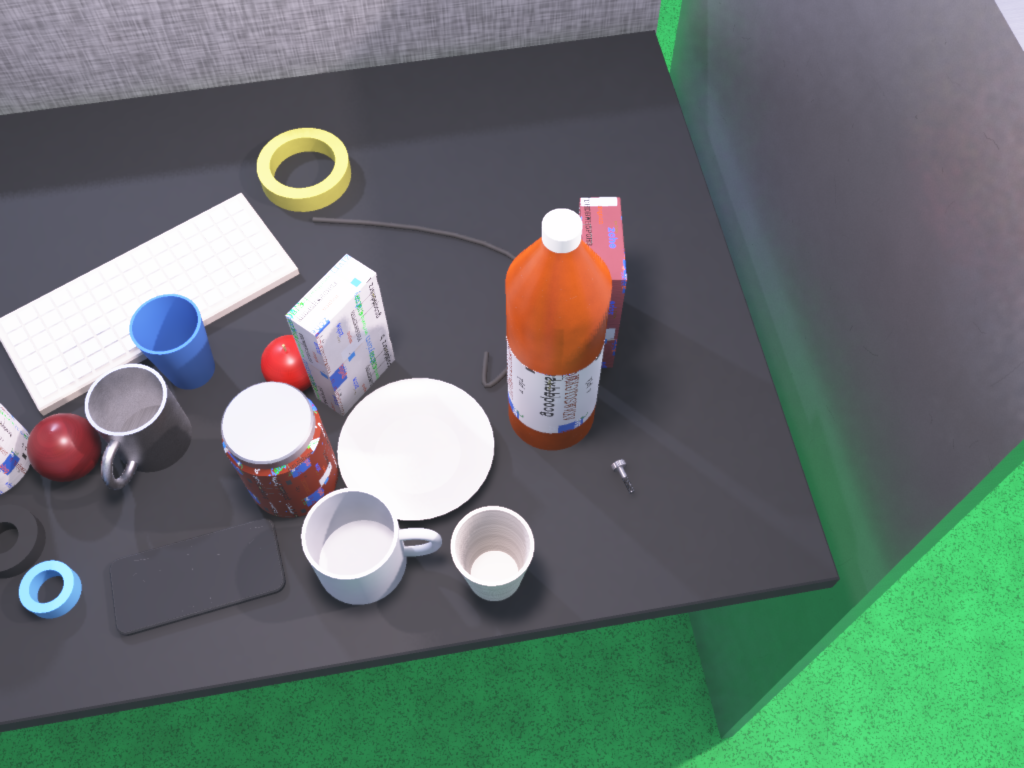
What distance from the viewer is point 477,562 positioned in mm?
960

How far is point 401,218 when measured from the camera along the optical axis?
1.160 m

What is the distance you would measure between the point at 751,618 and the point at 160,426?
2.779 ft

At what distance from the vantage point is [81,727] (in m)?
1.720

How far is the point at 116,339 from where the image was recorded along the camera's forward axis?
1.066m

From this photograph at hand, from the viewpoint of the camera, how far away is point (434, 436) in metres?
1.024

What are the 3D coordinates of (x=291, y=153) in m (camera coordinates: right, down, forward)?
(-0.261, -0.273, 1.204)

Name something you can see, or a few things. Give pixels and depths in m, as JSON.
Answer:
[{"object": "cup", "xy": [169, 332], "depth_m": 1.043}, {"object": "bottle", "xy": [555, 334], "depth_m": 0.823}]

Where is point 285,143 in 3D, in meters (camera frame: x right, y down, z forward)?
(-0.265, -0.281, 1.186)

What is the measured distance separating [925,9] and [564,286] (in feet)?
1.059

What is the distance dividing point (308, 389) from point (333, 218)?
0.218m

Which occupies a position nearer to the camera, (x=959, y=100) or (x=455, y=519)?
(x=959, y=100)

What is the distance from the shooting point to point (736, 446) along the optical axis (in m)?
1.020

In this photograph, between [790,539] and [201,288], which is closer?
[790,539]

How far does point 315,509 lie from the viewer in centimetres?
91.0

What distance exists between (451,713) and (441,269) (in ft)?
2.995

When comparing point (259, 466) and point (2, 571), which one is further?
point (2, 571)

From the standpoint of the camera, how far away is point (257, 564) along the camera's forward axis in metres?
0.956
